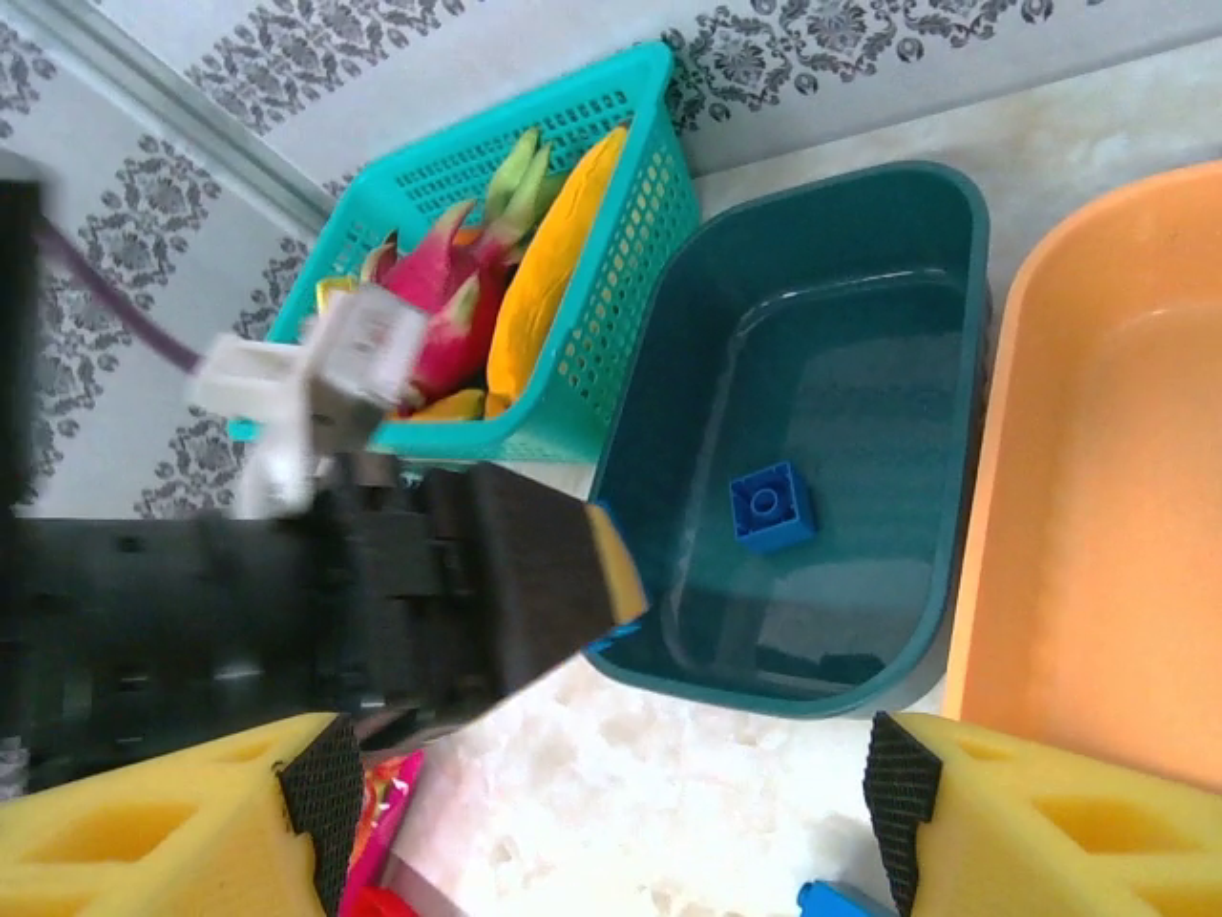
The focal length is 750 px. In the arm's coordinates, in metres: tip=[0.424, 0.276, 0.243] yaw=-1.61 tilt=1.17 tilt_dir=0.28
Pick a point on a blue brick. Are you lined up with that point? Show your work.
Blue brick: at (770, 497)
Where the gripper would land if it went straight down: (1028, 891)
Offset right in the image ≈ -0.059 m
Offset up in the image ≈ 0.165 m
Image right, in the arm's axes = (cos(yaw), sin(yaw)) = (cos(-1.61), sin(-1.61)) = (-0.039, -0.999)
Image up, in the arm's axes = (-sin(yaw), cos(yaw)) = (0.999, -0.039)
Move = offset right × image right + offset up × image up = -0.059 × (-0.039, -0.999) + 0.165 × (0.999, -0.039) = (0.167, 0.053) m
Goal = tip + move = (0.424, 0.276) + (0.167, 0.053) = (0.591, 0.329) m
Distance to move = √(0.167² + 0.053²) = 0.175 m
Lined up (within 0.02 m)? 0.175 ≥ 0.02, so no
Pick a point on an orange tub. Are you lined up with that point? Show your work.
Orange tub: at (1089, 619)
Where the gripper would land if it went straight down: (1028, 891)
Offset right in the image ≈ 0.046 m
Offset up in the image ≈ 0.082 m
Image right, in the arm's axes = (cos(yaw), sin(yaw)) = (cos(-1.61), sin(-1.61)) = (-0.039, -0.999)
Image up, in the arm's axes = (-sin(yaw), cos(yaw)) = (0.999, -0.039)
Move = offset right × image right + offset up × image up = 0.046 × (-0.039, -0.999) + 0.082 × (0.999, -0.039) = (0.080, -0.049) m
Goal = tip + move = (0.424, 0.276) + (0.080, -0.049) = (0.504, 0.227) m
Distance to move = √(0.080² + (-0.049)²) = 0.094 m
Lined up (within 0.02 m)? 0.094 ≥ 0.02, so no
